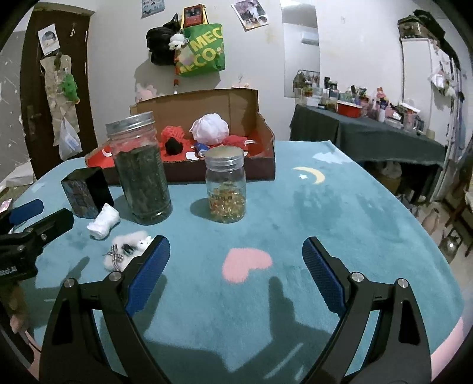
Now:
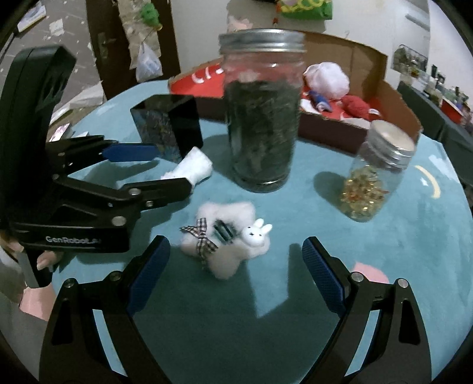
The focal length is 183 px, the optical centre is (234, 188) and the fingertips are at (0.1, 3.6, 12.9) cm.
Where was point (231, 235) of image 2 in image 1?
[132, 250]
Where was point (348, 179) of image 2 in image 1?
[211, 196]
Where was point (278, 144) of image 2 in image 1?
[149, 186]
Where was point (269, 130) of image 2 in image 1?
[140, 178]
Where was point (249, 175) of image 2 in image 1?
[140, 213]
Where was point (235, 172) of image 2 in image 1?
[135, 215]
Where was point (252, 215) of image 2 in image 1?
[144, 236]
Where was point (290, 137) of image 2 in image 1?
[157, 180]
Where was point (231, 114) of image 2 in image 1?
[120, 175]
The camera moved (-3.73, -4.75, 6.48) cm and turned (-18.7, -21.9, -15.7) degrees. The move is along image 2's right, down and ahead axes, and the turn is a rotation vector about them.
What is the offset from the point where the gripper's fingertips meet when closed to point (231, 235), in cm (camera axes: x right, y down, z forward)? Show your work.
In image 1: (132, 250)
Lens distortion: too large to triangulate
Depth ≈ 12.0 cm
Right of the camera = (x − centre x) × depth / focal length = (231 − 234) × 12.0 / 183 = -0.2 cm
Down from the camera = (y − centre y) × depth / focal length = (235 − 188) × 12.0 / 183 = 3.1 cm
From the fingertips = (right, down, depth) − fingertips = (-0.2, 3.1, 12.0) − (0.1, 3.6, 12.9) = (-0.3, -0.5, -0.9) cm
Between the fingers? yes
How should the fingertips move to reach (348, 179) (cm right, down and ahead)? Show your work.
In image 1: (211, 196)
Lens distortion: too large to triangulate
Depth ≈ 13.4 cm
Right of the camera ≈ 9.7 cm
Down from the camera ≈ -0.8 cm
From the fingertips = (right, down, depth) − fingertips = (9.7, -0.8, 13.4) − (0.1, 3.6, 12.9) = (9.6, -4.4, 0.5) cm
Between the fingers? no
